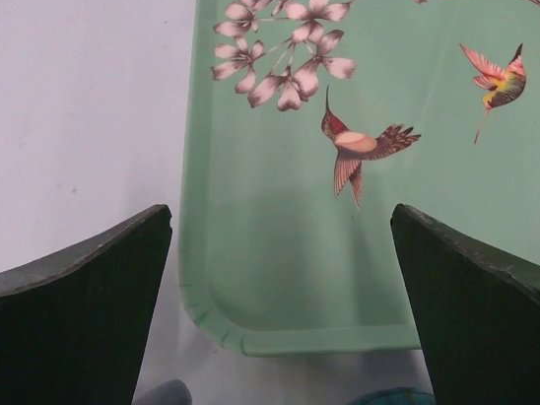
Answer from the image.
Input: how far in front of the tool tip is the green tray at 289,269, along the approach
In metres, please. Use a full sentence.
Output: Counting only the direction the gripper points, the green tray at 289,269 is ahead of the jaw tips by 0.008 metres.
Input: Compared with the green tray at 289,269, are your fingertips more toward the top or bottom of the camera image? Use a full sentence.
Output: The fingertips are closer to the top edge than the green tray at 289,269.
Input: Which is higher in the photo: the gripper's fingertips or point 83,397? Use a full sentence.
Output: The gripper's fingertips are higher in the photo.
